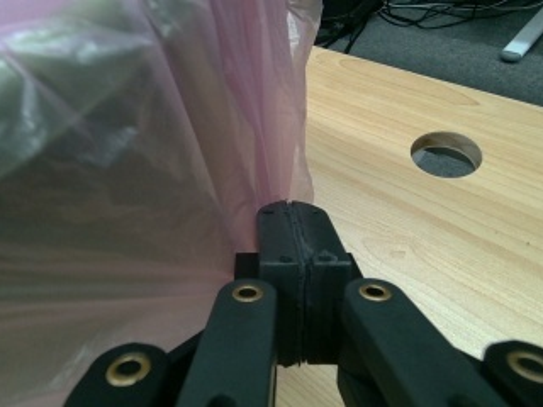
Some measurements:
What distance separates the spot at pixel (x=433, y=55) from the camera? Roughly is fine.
Looks like 1.44m.
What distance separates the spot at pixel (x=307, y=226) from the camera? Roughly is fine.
Looks like 0.10m.
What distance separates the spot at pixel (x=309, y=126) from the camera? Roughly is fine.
Looks like 0.33m.
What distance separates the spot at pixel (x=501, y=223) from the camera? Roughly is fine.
Looks like 0.24m.
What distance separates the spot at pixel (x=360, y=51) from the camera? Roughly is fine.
Looks like 1.53m.
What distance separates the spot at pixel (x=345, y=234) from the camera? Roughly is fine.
Looks like 0.25m.
